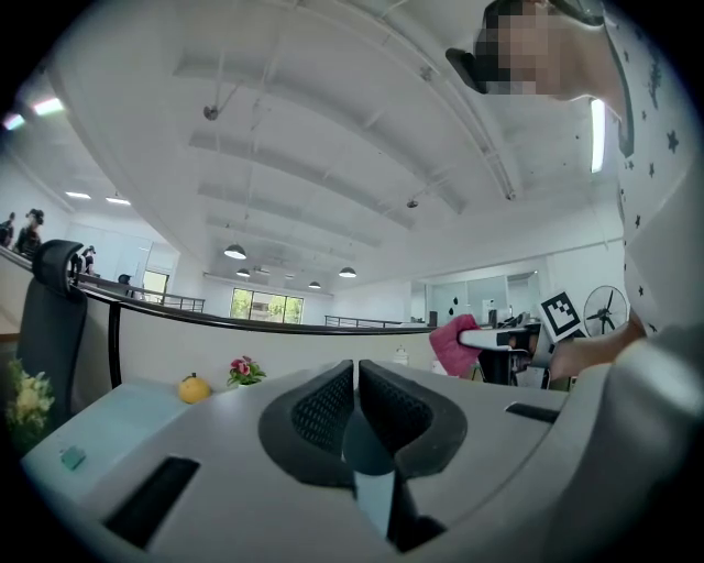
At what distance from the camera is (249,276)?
5.446 m

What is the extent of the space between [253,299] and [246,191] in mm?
3676

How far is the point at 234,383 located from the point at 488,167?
3544 millimetres

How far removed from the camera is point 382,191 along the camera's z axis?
339.6 cm

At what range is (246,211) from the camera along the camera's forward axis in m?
3.765

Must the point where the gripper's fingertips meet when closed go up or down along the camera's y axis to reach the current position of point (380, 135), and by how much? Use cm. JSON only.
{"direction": "up", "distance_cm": 219.9}

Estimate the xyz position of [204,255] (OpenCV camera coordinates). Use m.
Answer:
(-5.252, -0.769, 4.708)

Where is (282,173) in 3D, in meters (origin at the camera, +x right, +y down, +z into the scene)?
(-1.403, -2.090, 2.861)

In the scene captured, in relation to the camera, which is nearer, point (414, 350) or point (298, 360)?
point (298, 360)

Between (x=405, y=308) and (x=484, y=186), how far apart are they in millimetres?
3544

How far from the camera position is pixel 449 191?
2958 millimetres

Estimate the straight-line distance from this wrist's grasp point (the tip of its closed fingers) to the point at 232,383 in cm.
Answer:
56.0

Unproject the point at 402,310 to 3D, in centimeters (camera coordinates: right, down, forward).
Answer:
(143.2, 96.3, 461.5)

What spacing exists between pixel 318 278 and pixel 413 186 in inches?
190.61

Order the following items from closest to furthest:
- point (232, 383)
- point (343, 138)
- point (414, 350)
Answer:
point (232, 383) < point (414, 350) < point (343, 138)

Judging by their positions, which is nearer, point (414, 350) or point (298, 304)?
point (414, 350)

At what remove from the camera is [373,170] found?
282.8 centimetres

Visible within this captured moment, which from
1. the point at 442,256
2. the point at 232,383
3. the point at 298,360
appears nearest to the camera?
the point at 232,383

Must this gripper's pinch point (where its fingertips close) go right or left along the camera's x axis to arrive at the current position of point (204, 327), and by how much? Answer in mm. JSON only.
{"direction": "left", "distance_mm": 503}

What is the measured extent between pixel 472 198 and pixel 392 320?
12.517 feet

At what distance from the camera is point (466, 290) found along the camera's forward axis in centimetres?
456.2

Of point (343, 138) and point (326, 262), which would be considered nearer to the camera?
point (343, 138)

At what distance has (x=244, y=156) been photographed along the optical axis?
2.258 metres

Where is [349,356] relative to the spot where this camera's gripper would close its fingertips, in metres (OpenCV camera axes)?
(-0.022, 0.307, 0.597)

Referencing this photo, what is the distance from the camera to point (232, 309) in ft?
16.641

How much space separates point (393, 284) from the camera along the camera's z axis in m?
5.018

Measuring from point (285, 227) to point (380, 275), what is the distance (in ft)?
10.908
